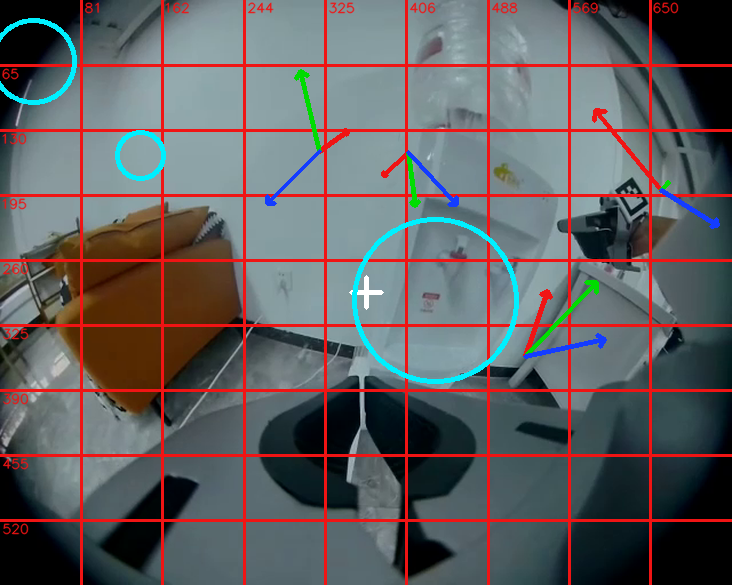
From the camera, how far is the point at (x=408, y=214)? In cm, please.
21.6

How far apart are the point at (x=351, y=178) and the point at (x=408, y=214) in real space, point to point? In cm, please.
37.8

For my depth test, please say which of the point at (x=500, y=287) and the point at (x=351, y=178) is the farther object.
point at (x=351, y=178)

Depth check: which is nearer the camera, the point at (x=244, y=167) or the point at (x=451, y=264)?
point at (x=451, y=264)

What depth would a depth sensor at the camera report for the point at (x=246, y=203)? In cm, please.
55.1

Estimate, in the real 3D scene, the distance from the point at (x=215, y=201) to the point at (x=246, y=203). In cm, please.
18.4

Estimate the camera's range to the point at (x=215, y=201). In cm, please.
55.0

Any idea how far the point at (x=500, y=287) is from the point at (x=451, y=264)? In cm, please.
12.5

